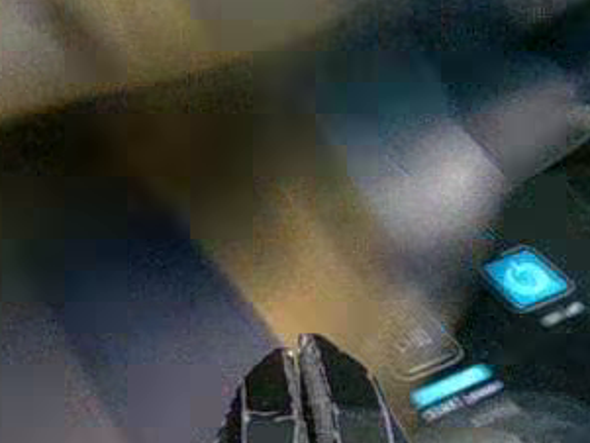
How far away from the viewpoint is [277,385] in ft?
0.295

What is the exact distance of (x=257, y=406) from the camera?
86 millimetres

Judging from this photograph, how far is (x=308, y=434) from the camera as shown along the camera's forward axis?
0.084 metres

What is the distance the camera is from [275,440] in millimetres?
82

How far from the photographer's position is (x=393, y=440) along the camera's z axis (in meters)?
0.083
